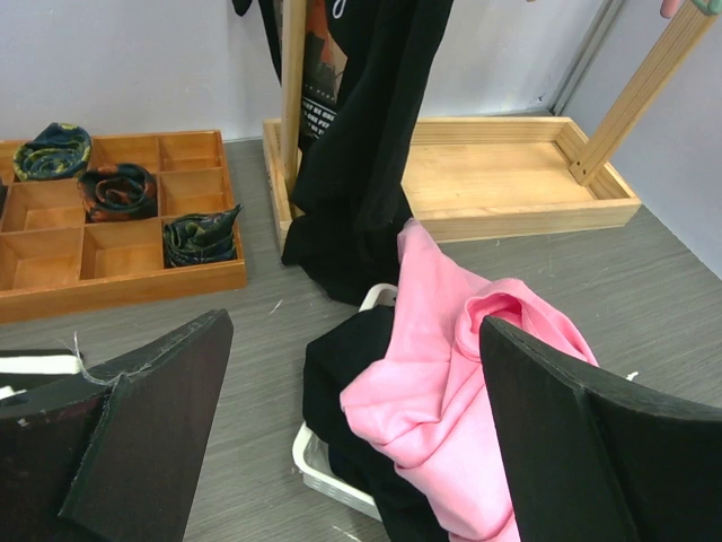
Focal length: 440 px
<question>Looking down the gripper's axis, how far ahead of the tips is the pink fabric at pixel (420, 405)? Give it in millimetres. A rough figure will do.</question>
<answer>37 mm</answer>
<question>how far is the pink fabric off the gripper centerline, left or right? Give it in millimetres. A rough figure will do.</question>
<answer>41 mm to the right</answer>
